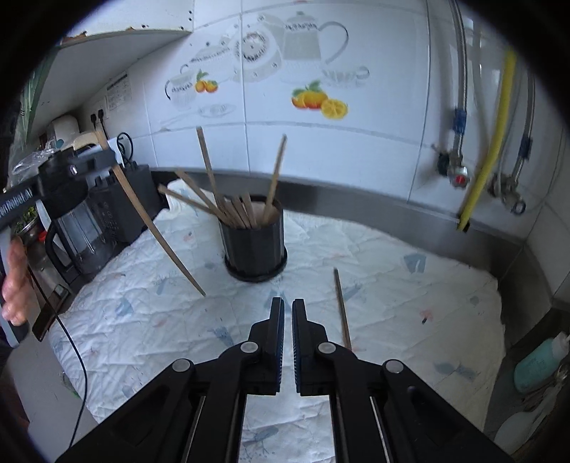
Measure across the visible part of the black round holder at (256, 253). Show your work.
Real size ≈ 9.8 cm
Edges: (223, 246), (283, 238)
Size in pixels = sqrt((283 - 223)^2 + (246 - 238)^2) = 61 px
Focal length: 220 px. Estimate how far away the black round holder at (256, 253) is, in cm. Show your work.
Depth = focal length * real size / size in pixels = 220 * 9.8 / 61 = 35.3 cm
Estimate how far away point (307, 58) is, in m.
0.265
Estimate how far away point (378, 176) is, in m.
0.357
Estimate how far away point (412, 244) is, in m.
0.373
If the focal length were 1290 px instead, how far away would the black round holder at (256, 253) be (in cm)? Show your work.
Depth = focal length * real size / size in pixels = 1290 * 9.8 / 61 = 207.2 cm
